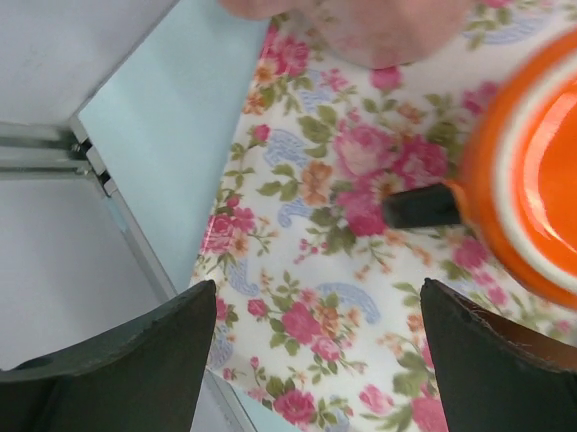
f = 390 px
Picture the gripper moving 10 mm forward the way it points: would its fingertips end up short of the floral tray @ (x=321, y=339)? Answer in JSON.
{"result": true}
Tell me: left or right, which way does the pink mug @ (x=376, y=34) have to move in this photo to be in line with the gripper? Answer in JSON.
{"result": "left"}
Look at the floral tray @ (x=321, y=339). Is the pink mug @ (x=376, y=34) closer to the camera than that, or farther? Answer in JSON.
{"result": "closer"}
Ignoring left and right, is the floral tray @ (x=321, y=339) up or down from the pink mug @ (x=376, y=34) in the picture? Answer in JSON.
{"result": "down"}
